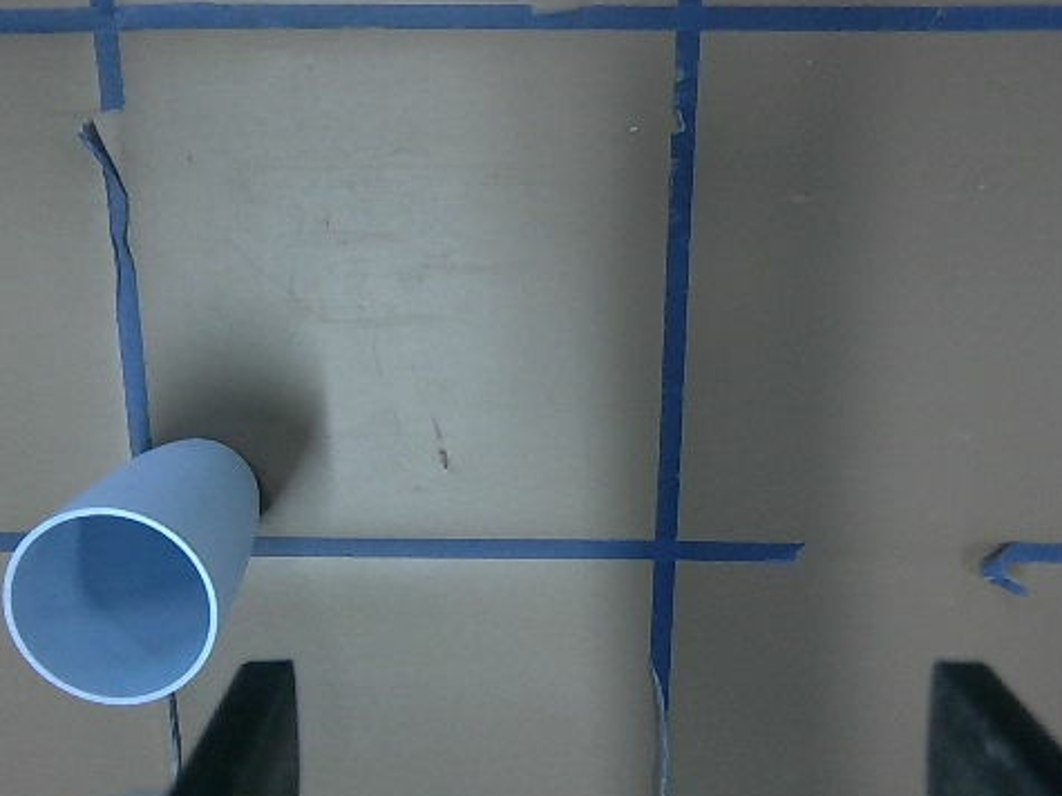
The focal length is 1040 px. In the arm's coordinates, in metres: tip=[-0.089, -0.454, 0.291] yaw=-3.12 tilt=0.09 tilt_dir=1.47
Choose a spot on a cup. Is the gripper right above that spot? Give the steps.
Cup: at (119, 591)
Going straight down, the gripper lands at: (565, 306)
Error right in the picture ≈ -0.189 m
Error up in the picture ≈ -0.110 m
Picture right, in the arm's axes = (cos(yaw), sin(yaw)) = (cos(-3.12), sin(-3.12)) = (-1.000, -0.022)
Picture up, in the arm's axes = (-sin(yaw), cos(yaw)) = (0.022, -1.000)
Move = error right · picture right + error up · picture up = -0.189 · (-1.000, -0.022) + (-0.110) · (0.022, -1.000) = (0.187, 0.114) m
Goal = tip + move = (-0.089, -0.454) + (0.187, 0.114) = (0.098, -0.340) m
Length of the move = √(0.187² + 0.114²) = 0.219 m
Lined up (within 0.02 m)? 0.219 ≥ 0.02, so no
